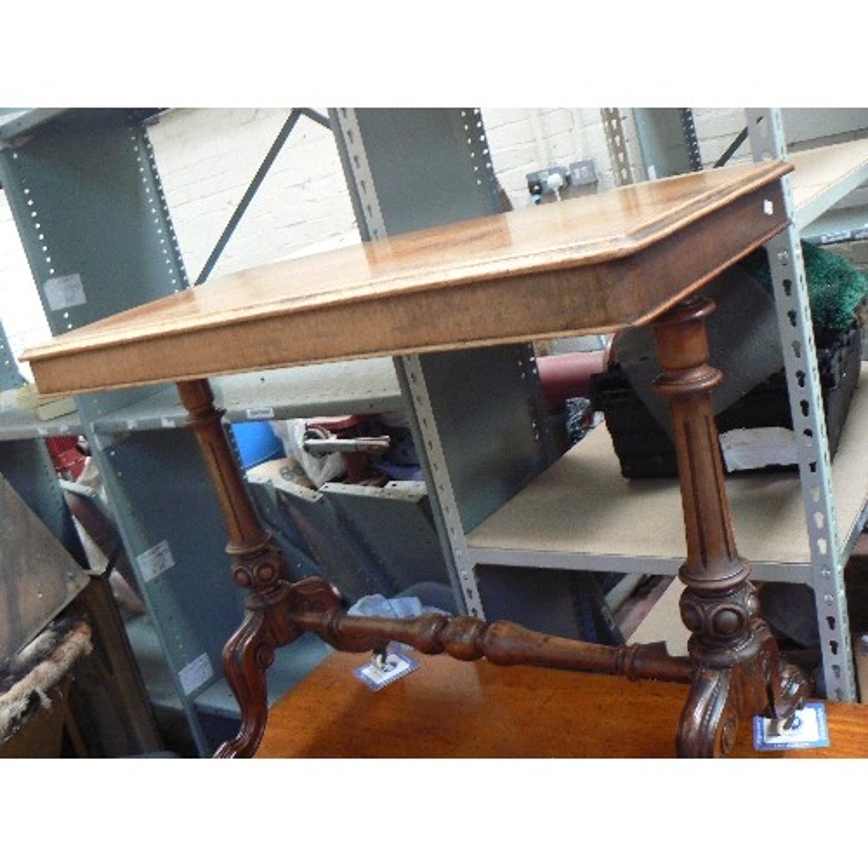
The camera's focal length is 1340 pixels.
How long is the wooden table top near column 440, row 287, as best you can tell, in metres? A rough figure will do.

In real life, the wooden table top near column 440, row 287 is about 0.95 m long.

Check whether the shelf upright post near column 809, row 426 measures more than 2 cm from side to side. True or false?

true

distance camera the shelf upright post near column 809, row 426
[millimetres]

Along the camera's viewing axis, the shelf upright post near column 809, row 426 is 1970 mm out.

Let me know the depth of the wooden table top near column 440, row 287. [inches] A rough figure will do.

The wooden table top near column 440, row 287 is at a depth of 61 in.

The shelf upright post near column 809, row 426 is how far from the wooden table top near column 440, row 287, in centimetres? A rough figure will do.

The 3D distance between the wooden table top near column 440, row 287 and the shelf upright post near column 809, row 426 comes to 70 cm.

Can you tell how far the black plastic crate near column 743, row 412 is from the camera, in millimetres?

The black plastic crate near column 743, row 412 appears at a camera distance of 2263 mm.

